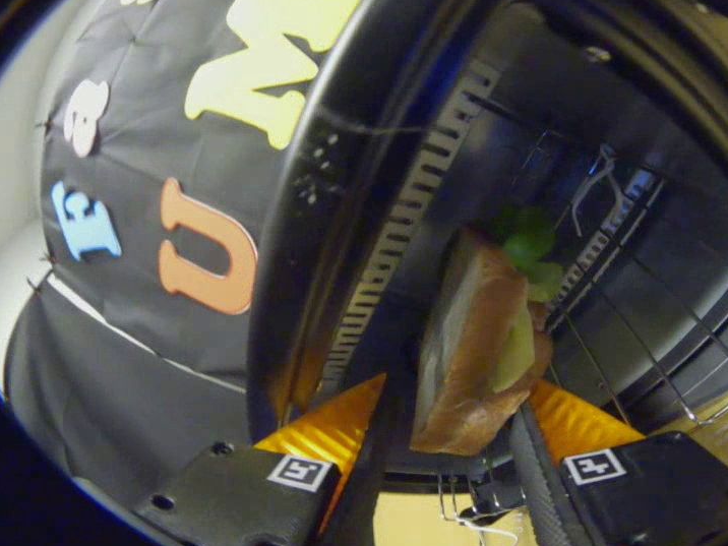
Need depth of the spot at pixel (175,156) from the camera. Report lengths in centimetres.
=> about 59.4 cm
Can you tell how much farther the camera is from the spot at pixel (210,388) than from the spot at pixel (236,68), in centimetres?
=> about 35.6 cm
what's the real distance the spot at pixel (160,267) to the spot at pixel (170,239)
Report lengths in centimetres.
=> about 11.1 cm
Give me the depth of the spot at pixel (190,172). Report lengths in centimetres.
=> about 60.0 cm
For the log: distance between the spot at pixel (210,388) and the spot at pixel (175,156), in centimetres?
=> about 68.6 cm
Distance from camera to the spot at pixel (245,201): does it exceed 83 cm? Reply YES or NO.
=> NO
